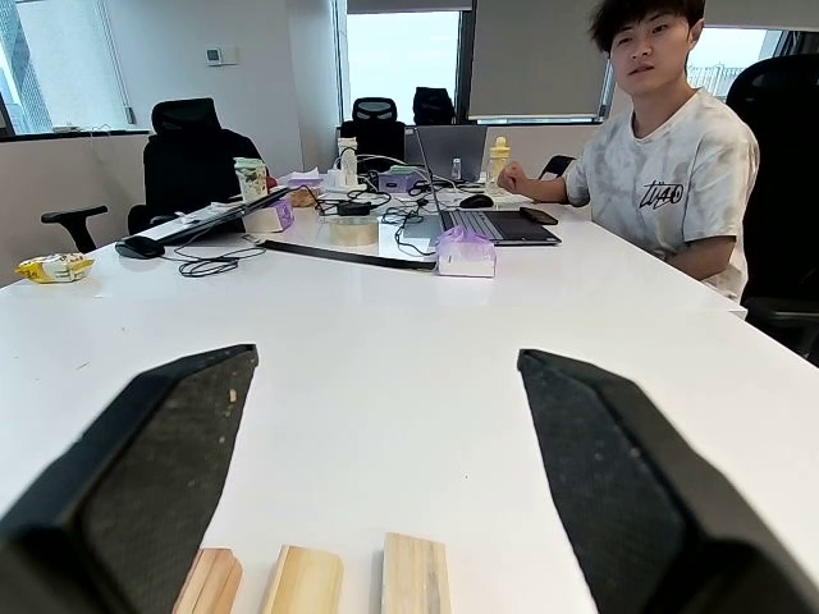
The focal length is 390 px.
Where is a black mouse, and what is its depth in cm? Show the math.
Position in the image: (141, 248)
Edges: (115, 247), (163, 247)
Span in pixels = 163 - 115 = 48 px
True span ≈ 9.3 cm
Distance = focal length × true span / span in pixels = 390 × 9.3 / 48 = 75.6 cm
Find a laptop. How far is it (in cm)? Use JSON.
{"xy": [504, 229], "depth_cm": 86.7}
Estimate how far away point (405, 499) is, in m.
0.269
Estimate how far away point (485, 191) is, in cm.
125.9
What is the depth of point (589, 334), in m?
0.468
